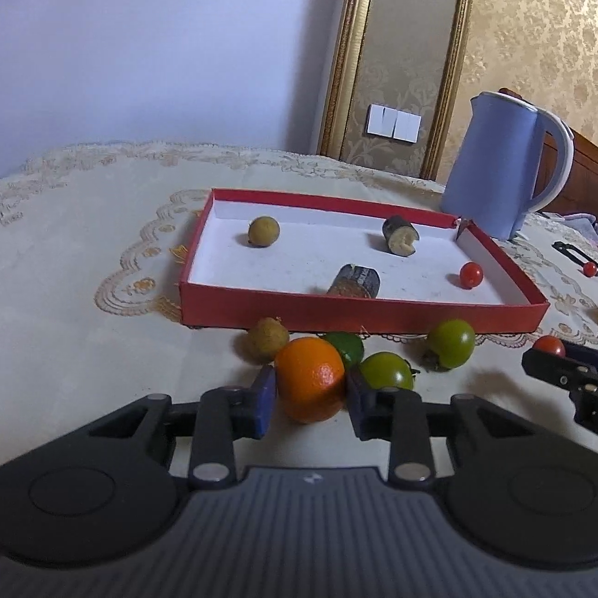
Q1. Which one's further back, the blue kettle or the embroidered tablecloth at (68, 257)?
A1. blue kettle

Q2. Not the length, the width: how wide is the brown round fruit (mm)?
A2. 30

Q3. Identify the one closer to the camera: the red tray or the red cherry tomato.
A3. red tray

